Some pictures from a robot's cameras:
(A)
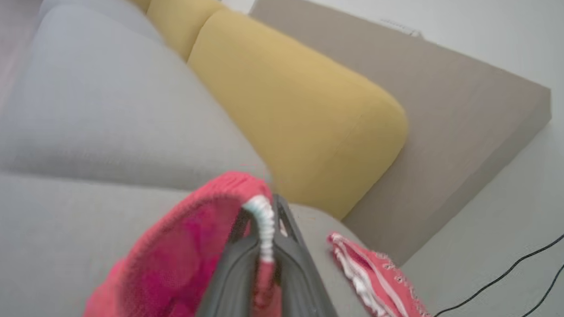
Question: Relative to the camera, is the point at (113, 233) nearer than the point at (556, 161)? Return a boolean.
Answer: true

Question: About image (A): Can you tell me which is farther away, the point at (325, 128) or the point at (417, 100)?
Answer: point at (417, 100)

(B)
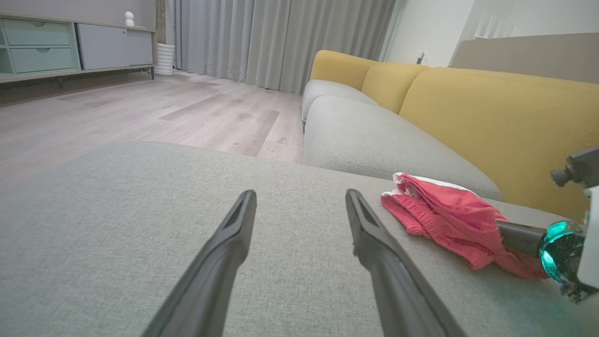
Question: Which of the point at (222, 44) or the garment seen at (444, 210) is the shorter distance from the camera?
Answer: garment seen at (444, 210)

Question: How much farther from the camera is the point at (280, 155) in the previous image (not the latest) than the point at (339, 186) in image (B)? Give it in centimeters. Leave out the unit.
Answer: 42

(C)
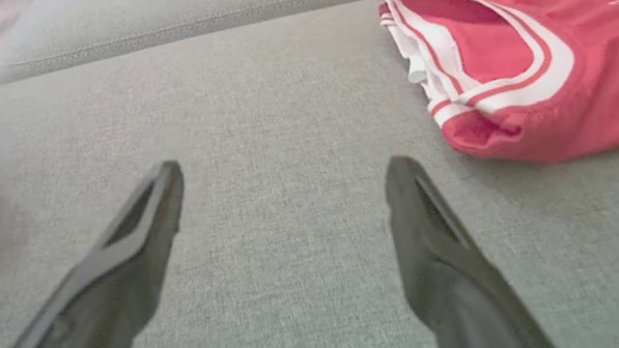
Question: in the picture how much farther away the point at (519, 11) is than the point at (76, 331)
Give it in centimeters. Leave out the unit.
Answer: 23

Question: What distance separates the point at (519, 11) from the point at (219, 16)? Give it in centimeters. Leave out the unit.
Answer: 38

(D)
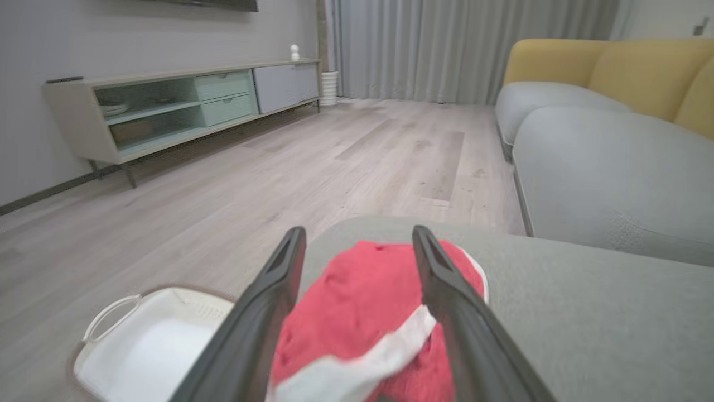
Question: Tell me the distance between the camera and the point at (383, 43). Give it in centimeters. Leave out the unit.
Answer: 334

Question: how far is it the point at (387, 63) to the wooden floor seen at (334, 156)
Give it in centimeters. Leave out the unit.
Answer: 236

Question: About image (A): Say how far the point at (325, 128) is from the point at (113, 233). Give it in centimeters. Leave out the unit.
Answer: 57

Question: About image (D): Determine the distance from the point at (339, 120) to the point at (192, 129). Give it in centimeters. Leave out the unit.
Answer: 129

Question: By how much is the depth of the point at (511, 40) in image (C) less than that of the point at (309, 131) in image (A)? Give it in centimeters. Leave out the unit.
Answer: 47

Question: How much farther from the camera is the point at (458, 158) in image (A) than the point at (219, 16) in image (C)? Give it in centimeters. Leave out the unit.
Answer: 17

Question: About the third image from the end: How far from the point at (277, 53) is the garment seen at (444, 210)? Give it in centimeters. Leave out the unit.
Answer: 367

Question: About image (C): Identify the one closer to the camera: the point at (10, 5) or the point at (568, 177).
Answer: point at (568, 177)

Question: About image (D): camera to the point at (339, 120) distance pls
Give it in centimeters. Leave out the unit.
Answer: 257

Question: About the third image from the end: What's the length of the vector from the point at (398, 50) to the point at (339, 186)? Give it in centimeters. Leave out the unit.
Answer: 301

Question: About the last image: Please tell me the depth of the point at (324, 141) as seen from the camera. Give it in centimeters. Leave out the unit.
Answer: 201

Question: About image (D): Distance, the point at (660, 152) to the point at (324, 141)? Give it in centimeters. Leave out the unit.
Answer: 173

